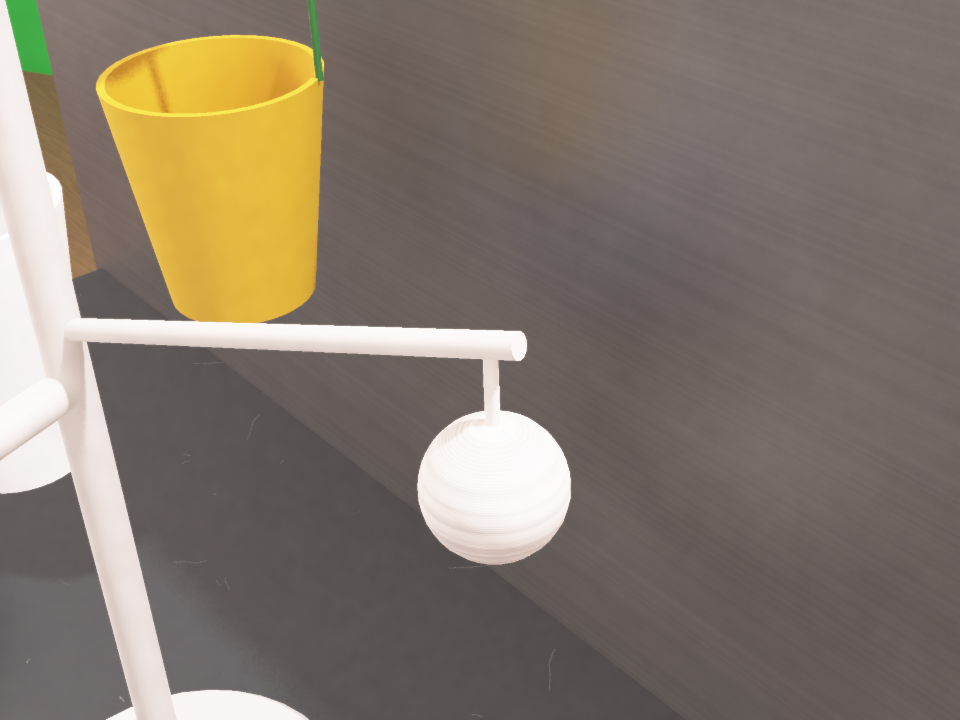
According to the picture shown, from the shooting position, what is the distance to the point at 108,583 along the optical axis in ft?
1.459

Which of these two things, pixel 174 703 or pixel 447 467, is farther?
pixel 174 703

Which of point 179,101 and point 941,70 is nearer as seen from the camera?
point 941,70

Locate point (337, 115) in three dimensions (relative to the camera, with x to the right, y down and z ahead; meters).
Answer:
(-0.068, -0.117, 0.608)

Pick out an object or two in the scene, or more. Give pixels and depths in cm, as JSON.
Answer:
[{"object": "ball", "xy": [494, 488], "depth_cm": 31.1}]

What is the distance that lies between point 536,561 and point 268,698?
0.143m

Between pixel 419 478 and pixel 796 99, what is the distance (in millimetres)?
173

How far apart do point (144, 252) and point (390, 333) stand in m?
0.590

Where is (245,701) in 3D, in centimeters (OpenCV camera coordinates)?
(-10.6, 15.4, 57.4)

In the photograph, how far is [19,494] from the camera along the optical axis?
726 mm

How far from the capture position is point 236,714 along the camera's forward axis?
1.863ft

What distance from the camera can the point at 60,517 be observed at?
0.708 m

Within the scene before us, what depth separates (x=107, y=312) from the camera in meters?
0.893

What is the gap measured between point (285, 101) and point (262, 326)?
147 mm

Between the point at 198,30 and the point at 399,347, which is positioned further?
the point at 198,30

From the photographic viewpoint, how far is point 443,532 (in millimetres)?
320

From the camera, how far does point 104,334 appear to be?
379 millimetres

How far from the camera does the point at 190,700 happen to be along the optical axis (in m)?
0.575
